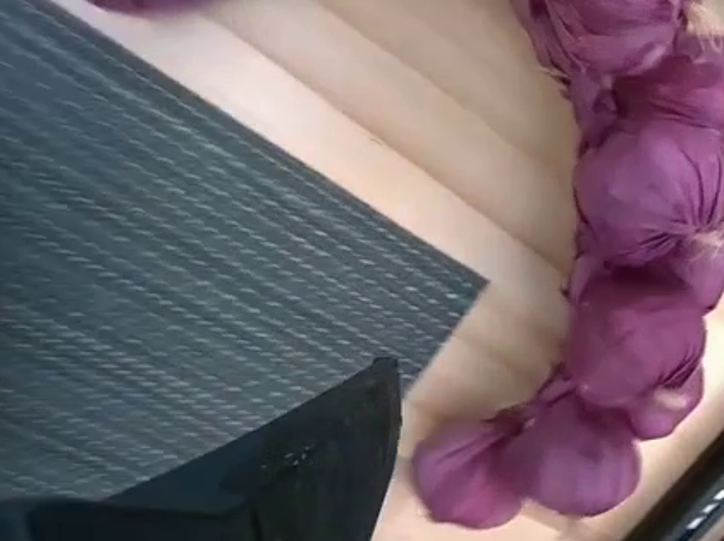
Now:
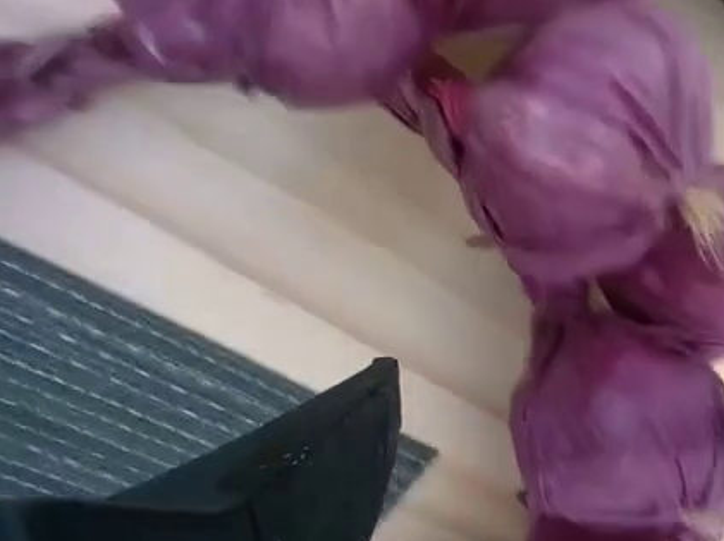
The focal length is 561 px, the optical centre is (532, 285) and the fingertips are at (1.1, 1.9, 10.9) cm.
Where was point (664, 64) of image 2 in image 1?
out of view
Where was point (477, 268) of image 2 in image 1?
[533, 125]
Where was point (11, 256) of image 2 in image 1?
[185, 98]
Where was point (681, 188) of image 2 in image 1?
out of view
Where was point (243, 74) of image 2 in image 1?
out of view
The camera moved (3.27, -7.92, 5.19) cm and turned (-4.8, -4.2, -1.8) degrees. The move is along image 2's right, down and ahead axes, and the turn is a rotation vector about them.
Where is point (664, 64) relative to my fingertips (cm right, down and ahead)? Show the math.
Same point in image 1: out of view, so can't triangulate
Depth ≈ 9.0 cm
Right of the camera = (x − centre x) × depth / focal length = (664 − 532) × 9.0 / 561 = 2.1 cm
Down from the camera = (y − centre y) × depth / focal length = (64 − 285) × 9.0 / 561 = -3.5 cm
Offset = (right, down, depth) − fingertips = (2.1, -3.5, 9.0) − (1.1, 1.9, 10.9) = (1.0, -5.4, -1.9) cm
Would closing now pinch that exact spot? no
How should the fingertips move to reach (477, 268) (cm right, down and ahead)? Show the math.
Same point in image 1: (533, 125)
Lens distortion: small
Without the rotation = (533, 125) rotated by (4.8, 4.2, 1.8) degrees = (581, 73)
Shift in y = 73 − 268 = -195 px
Pixels from centre = 73 − 285 = -212 px
Depth = (focal length × move down − pixels from centre × move ahead) / shift = (561 × (-7.92) − (-212) × 5.19) / (-195) = (-4443.12 − (-1100.28)) / (-195) = -3342.84 / (-195) = 17.1 cm
Right of the camera = (x − centre x) × depth / focal length = (477 − 532) × 17.1 / 561 = -1.7 cm
Down from the camera = (y − centre y) × depth / focal length = (268 − 285) × 17.1 / 561 = -0.5 cm
Offset = (right, down, depth) − fingertips = (-1.7, -0.5, 17.1) − (1.1, 1.9, 10.9) = (-2.8, -2.4, 6.2) cm
Would closing now pinch that exact spot? no
